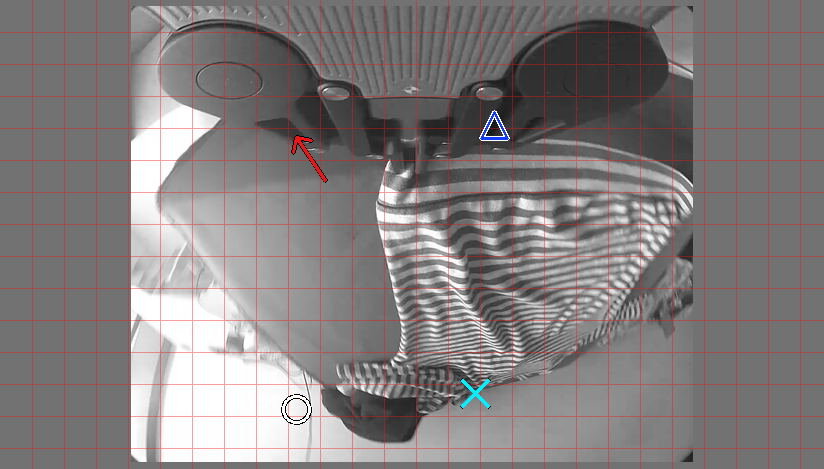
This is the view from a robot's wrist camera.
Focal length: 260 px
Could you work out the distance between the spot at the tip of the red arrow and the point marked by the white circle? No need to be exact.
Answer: ~86 centimeters
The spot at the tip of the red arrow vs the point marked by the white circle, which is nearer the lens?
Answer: The spot at the tip of the red arrow
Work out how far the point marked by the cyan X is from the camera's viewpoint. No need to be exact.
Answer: ~66 centimeters
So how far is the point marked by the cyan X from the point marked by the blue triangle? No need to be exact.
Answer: ~81 centimeters
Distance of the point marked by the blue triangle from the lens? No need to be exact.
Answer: ~8 centimeters
